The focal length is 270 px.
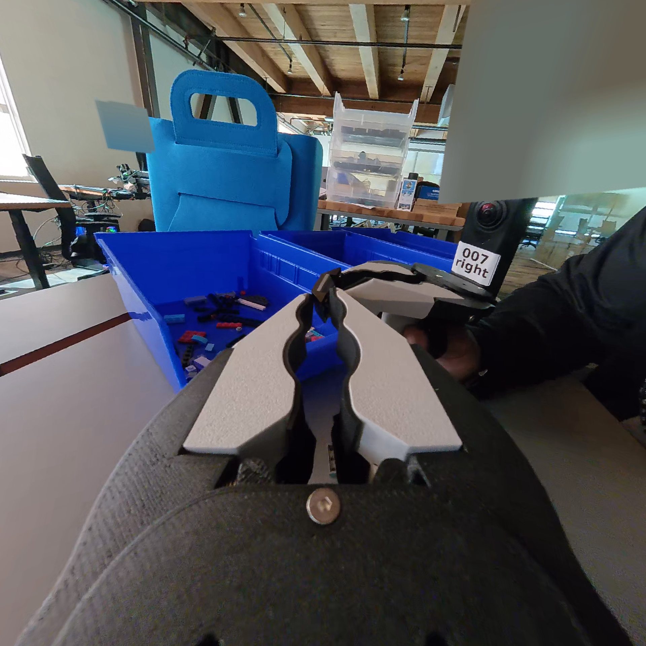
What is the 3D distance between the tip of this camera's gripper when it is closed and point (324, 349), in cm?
10.9

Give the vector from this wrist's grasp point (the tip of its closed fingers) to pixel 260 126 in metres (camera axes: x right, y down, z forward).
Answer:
(-0.106, -0.317, 0.306)

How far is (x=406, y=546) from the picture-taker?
0.045m

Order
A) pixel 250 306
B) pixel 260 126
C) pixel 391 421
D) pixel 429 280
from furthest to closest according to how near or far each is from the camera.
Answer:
pixel 260 126
pixel 250 306
pixel 429 280
pixel 391 421

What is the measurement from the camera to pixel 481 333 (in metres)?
0.282

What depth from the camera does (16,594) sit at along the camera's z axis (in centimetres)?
12.4

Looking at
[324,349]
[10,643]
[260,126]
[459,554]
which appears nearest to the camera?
[459,554]

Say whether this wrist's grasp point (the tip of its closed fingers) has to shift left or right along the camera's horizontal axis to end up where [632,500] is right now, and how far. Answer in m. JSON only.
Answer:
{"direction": "right", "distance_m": 0.233}

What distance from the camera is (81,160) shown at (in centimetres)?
339.2

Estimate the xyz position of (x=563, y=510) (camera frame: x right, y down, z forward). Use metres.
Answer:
(0.169, 0.132, 0.191)

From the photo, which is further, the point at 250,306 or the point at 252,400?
the point at 250,306

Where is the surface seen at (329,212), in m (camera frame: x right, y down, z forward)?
(0.038, -0.641, 1.571)

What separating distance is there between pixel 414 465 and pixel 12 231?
14.887ft

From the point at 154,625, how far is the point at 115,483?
30 millimetres

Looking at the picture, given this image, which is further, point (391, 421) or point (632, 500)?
point (632, 500)

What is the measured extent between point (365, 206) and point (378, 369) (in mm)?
1606

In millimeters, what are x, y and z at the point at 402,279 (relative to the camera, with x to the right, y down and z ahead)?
(63, -35, 213)

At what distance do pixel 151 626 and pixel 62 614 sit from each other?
17 mm

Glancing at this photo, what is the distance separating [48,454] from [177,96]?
53.3 cm

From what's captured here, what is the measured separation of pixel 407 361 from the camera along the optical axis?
0.291 feet

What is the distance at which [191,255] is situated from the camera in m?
0.408

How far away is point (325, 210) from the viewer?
156.0 centimetres

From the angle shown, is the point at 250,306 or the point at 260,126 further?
the point at 260,126

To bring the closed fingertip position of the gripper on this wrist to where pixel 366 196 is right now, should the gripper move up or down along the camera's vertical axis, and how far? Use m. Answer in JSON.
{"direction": "up", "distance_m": 0.712}

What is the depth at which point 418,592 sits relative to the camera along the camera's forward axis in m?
0.041

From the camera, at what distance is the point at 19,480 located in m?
0.168

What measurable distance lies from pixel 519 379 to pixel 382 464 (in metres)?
0.332
